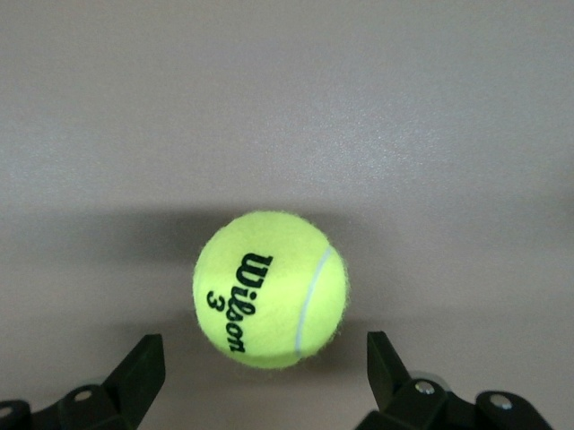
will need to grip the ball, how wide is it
2.5 inches
